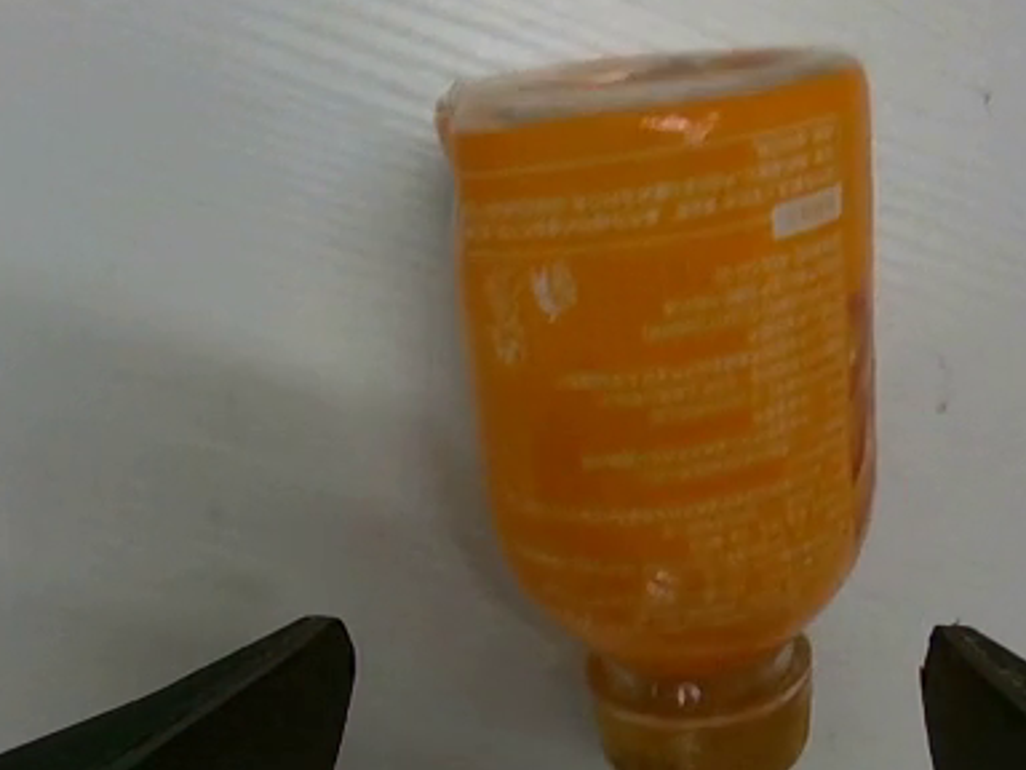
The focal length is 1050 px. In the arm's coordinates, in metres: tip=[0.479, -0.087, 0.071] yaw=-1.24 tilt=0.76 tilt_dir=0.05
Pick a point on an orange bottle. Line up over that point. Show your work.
Orange bottle: at (663, 209)
Where the gripper would land: (620, 632)
Gap right in the image ~ 0.003 m
Gap up in the image ~ 0.059 m
Image right, in the arm's axes = (cos(yaw), sin(yaw)) = (cos(-1.24), sin(-1.24)) = (0.325, -0.946)
Image up, in the arm's axes = (-sin(yaw), cos(yaw)) = (0.946, 0.325)
Move = gap right * image right + gap up * image up = 0.003 * (0.325, -0.946) + 0.059 * (0.946, 0.325) = (0.057, 0.016) m
Goal = tip + move = (0.479, -0.087) + (0.057, 0.016) = (0.536, -0.071) m
Length of the move = sqrt(0.057**2 + 0.016**2) = 0.059 m
Lined up before the move (within 0.02 m)? 0.059 >= 0.02, so no
